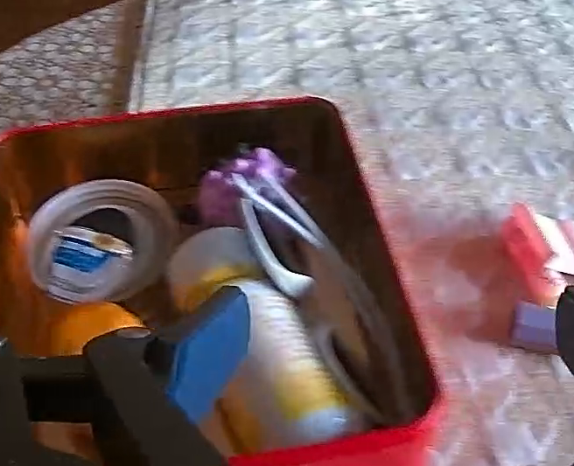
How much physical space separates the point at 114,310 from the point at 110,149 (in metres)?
0.11

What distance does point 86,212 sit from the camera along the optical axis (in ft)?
1.04

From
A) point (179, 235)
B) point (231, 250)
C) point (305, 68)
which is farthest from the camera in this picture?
point (305, 68)

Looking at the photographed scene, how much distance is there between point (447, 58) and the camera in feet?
1.52

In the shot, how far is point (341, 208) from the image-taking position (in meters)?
0.32

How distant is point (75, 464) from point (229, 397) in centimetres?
17.8

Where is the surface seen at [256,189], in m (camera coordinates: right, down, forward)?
(-0.014, -0.019, 0.293)

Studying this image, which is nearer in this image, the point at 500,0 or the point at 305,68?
the point at 305,68

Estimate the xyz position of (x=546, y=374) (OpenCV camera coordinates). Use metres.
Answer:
(0.119, 0.069, 0.287)

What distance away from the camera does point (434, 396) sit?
21.6cm

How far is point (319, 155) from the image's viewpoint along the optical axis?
0.34 metres

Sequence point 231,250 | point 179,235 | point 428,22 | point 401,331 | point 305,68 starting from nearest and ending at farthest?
point 401,331 < point 231,250 < point 179,235 < point 305,68 < point 428,22

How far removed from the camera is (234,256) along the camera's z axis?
269 millimetres

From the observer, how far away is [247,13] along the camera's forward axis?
1.581 feet

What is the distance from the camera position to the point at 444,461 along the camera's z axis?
0.26 metres

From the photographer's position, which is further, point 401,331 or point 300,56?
point 300,56

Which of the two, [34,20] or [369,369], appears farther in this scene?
[34,20]

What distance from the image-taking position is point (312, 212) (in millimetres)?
326

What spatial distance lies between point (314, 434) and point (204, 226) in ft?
0.42

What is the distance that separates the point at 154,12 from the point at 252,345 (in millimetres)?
346

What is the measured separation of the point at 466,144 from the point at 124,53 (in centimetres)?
26.1

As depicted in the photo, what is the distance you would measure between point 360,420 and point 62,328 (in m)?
0.11

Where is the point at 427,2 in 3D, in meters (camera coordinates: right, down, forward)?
(0.116, -0.194, 0.519)
